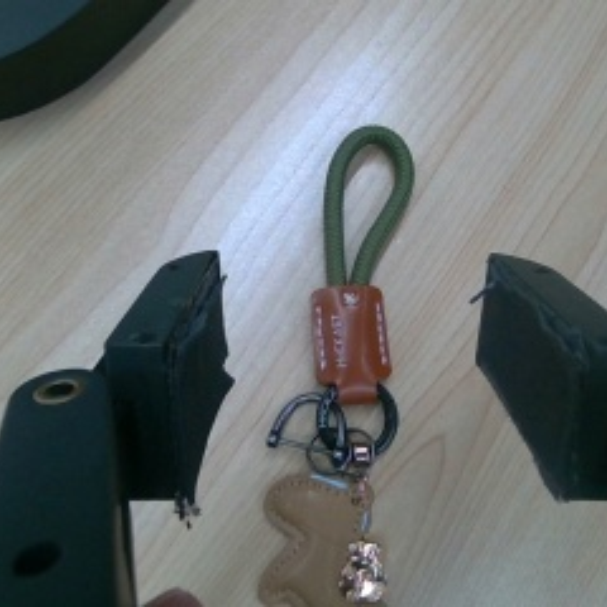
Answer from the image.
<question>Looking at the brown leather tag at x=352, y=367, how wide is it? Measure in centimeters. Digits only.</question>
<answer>2.5</answer>
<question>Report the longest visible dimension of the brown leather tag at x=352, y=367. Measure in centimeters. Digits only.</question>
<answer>3.9</answer>
